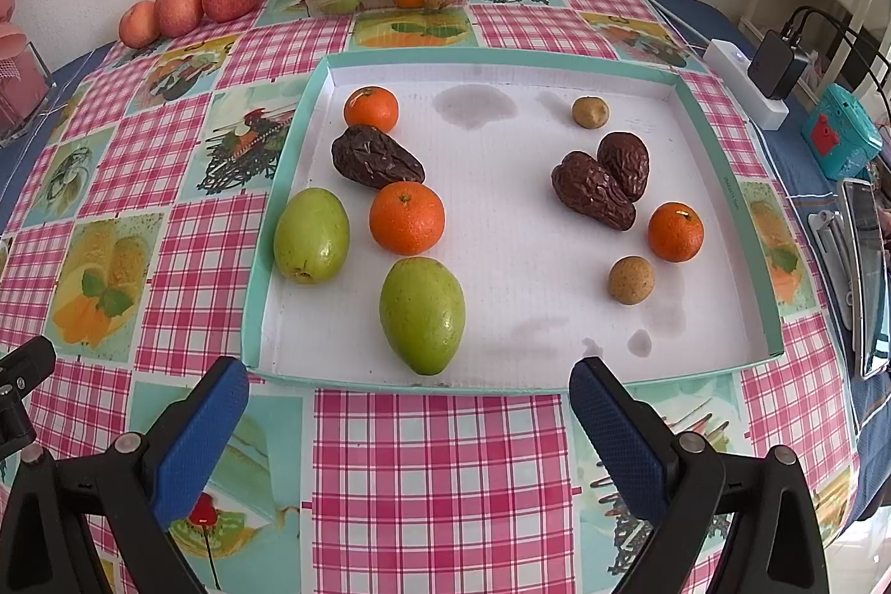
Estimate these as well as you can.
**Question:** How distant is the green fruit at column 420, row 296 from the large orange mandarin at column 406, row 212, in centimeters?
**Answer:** approximately 4.3 centimeters

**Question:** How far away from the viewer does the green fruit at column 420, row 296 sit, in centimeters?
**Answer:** approximately 16.1 centimeters

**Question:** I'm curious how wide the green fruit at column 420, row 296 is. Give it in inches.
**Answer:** approximately 1.4 inches

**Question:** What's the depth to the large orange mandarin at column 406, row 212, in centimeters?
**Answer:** approximately 18.3 centimeters

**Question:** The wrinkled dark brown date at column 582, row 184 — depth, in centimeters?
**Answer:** approximately 18.9 centimeters

